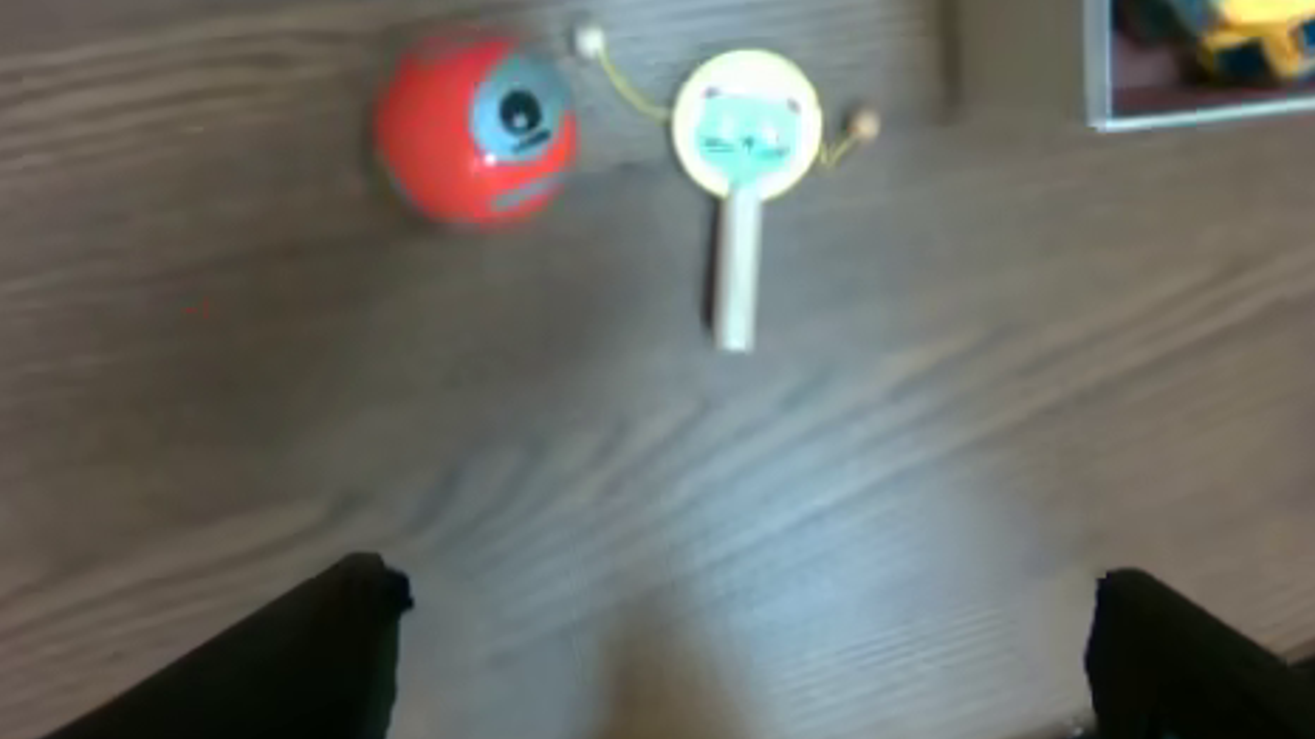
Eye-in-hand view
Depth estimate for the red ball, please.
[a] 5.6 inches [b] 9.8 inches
[b] 9.8 inches
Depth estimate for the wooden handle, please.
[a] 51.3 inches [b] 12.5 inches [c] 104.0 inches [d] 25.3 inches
[b] 12.5 inches
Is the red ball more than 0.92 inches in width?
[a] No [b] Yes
[b] Yes
